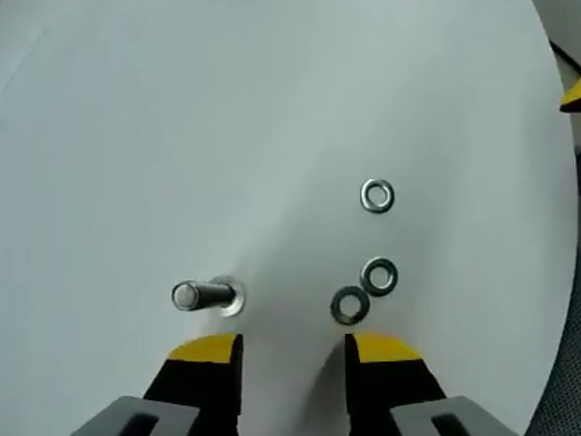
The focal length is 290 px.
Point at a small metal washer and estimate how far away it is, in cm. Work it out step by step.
Position in the image: (349, 291)
Edges: (333, 314), (368, 296)
Size in the image = sqrt((368 - 333)^2 + (314 - 296)^2) = 39 px
Actual size: about 1.9 cm
Distance from the camera = focal length * actual size / size in the image = 290 * 1.9 / 39 = 14.1 cm
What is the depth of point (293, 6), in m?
0.199
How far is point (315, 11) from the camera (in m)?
0.196
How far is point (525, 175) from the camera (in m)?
0.155
